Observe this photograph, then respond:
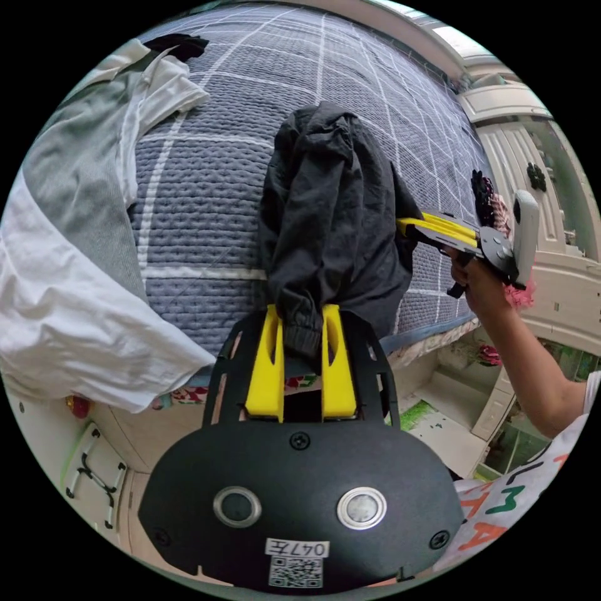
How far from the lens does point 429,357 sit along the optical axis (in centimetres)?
146.6

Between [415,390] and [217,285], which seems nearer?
[217,285]

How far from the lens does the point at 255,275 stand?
17.7 cm

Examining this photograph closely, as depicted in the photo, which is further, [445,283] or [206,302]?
[445,283]

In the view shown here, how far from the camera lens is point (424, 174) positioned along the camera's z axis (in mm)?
294

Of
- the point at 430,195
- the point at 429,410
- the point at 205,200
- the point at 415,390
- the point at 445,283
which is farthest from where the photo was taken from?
the point at 415,390

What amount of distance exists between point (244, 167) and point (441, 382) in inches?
90.58

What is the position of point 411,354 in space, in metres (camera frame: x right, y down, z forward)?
(0.262, 0.118, 0.365)

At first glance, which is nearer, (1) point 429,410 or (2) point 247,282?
(2) point 247,282

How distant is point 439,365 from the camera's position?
5.125ft

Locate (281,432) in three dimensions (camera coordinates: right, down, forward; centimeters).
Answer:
(-0.7, 4.2, 4.9)

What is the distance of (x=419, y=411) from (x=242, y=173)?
6.194ft

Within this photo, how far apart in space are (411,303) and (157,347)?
396 millimetres

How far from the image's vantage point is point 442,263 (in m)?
0.357

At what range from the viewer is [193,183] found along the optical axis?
0.133 meters

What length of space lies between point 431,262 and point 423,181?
199 millimetres

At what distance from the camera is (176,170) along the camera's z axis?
12.2cm

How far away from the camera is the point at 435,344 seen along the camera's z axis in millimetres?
433

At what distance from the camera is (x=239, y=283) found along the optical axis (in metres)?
0.172

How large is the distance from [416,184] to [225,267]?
0.417 metres

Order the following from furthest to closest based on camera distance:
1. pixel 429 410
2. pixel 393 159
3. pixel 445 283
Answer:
pixel 429 410 > pixel 445 283 > pixel 393 159

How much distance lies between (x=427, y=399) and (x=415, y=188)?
6.162 feet

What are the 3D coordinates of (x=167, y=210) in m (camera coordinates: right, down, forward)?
(-0.134, -0.093, 0.129)
